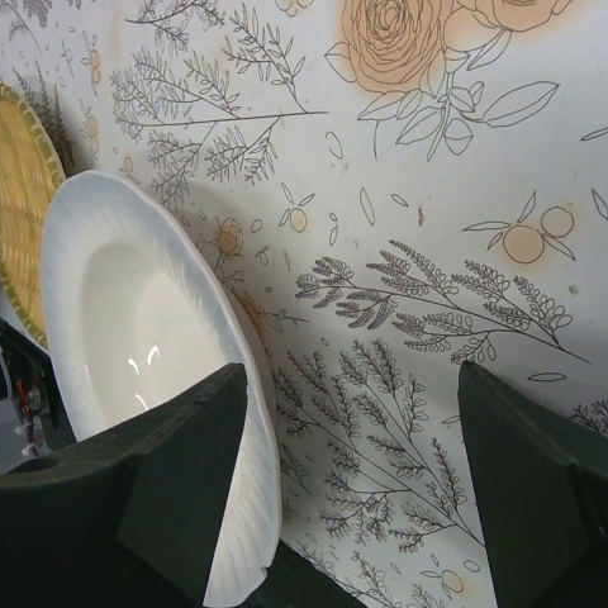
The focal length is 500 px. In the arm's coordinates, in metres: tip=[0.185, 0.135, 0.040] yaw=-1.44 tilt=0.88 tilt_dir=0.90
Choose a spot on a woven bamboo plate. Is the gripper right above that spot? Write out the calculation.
Woven bamboo plate: at (19, 176)
Going straight down, the gripper lands at: (410, 346)
Offset right in the picture ≈ -0.325 m
Offset up in the picture ≈ 0.054 m
Picture right, in the arm's axes = (cos(yaw), sin(yaw)) = (cos(-1.44), sin(-1.44)) = (0.130, -0.991)
Picture up, in the arm's axes = (-sin(yaw), cos(yaw)) = (0.991, 0.130)
Move = offset right × picture right + offset up × picture up = -0.325 × (0.130, -0.991) + 0.054 × (0.991, 0.130) = (0.011, 0.329) m
Target = tip + move = (0.185, 0.135) + (0.011, 0.329) = (0.196, 0.464) m
Length of the move = √(0.011² + 0.329²) = 0.329 m
Lined up (within 0.02 m)? 0.329 ≥ 0.02, so no
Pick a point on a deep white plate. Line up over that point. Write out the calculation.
Deep white plate: at (141, 317)
Going straight down, the gripper lands at: (410, 346)
Offset right in the picture ≈ -0.169 m
Offset up in the picture ≈ -0.020 m, ignoring height (the point only appears above the landing spot because of the viewpoint)
Picture right, in the arm's axes = (cos(yaw), sin(yaw)) = (cos(-1.44), sin(-1.44)) = (0.130, -0.991)
Picture up, in the arm's axes = (-sin(yaw), cos(yaw)) = (0.991, 0.130)
Move = offset right × picture right + offset up × picture up = -0.169 × (0.130, -0.991) + (-0.020) × (0.991, 0.130) = (-0.042, 0.165) m
Target = tip + move = (0.185, 0.135) + (-0.042, 0.165) = (0.143, 0.300) m
Length of the move = √((-0.042)² + 0.165²) = 0.170 m
Lined up before the move (within 0.02 m)? 0.170 ≥ 0.02, so no
